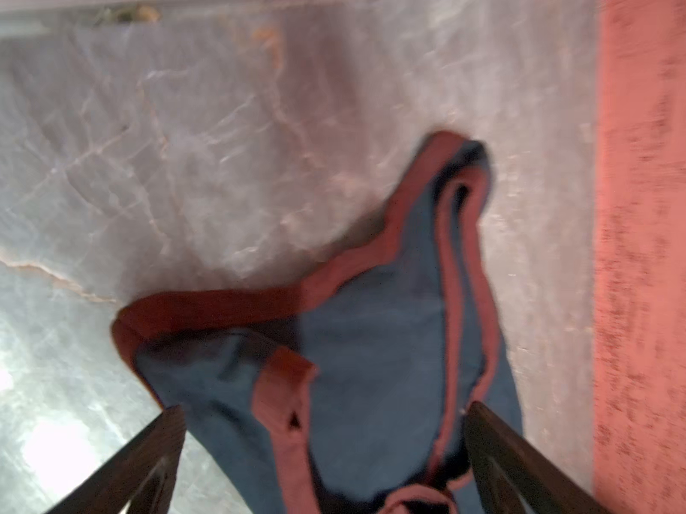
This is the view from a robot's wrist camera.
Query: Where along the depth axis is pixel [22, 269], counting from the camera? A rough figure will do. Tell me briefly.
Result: Pixel [22, 269] sits about 10 centimeters away.
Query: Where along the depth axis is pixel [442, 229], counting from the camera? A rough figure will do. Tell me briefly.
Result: Pixel [442, 229] sits about 22 centimeters away.
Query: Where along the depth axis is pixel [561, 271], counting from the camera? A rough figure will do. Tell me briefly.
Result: Pixel [561, 271] sits about 38 centimeters away.
